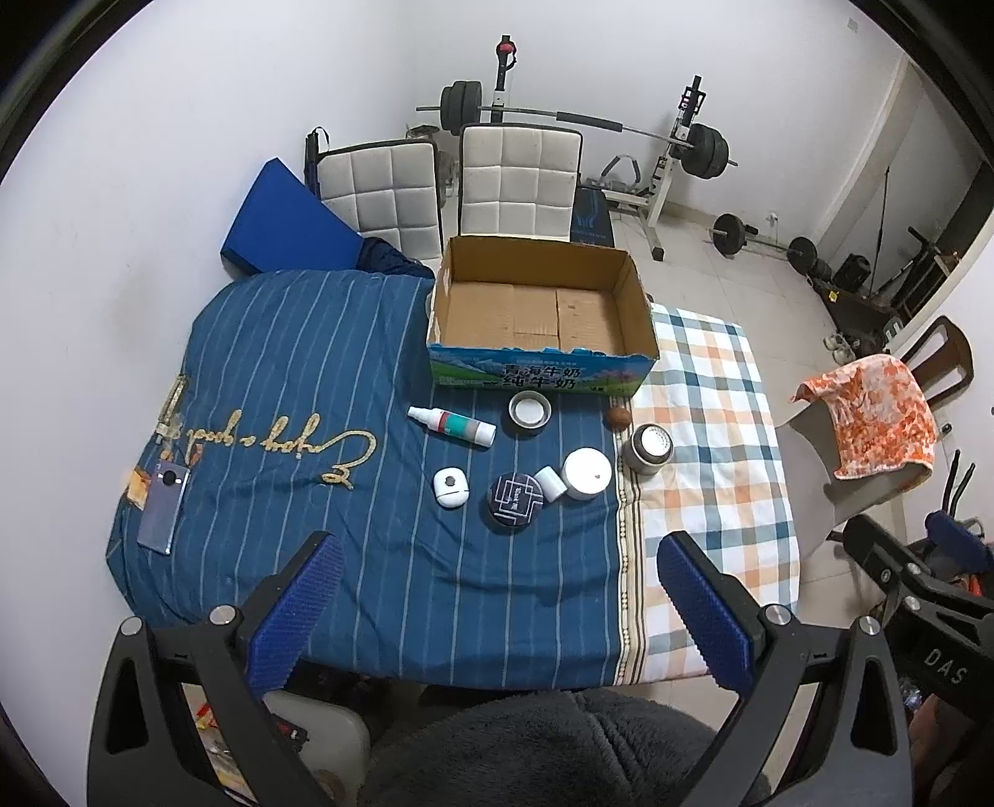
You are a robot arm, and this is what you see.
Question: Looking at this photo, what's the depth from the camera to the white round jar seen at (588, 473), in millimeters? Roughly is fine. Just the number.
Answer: 512

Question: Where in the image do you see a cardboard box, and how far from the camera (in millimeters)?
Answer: (540, 310), 676 millimeters

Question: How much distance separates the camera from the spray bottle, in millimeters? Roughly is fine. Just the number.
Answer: 539

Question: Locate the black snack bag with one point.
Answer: black snack bag not found

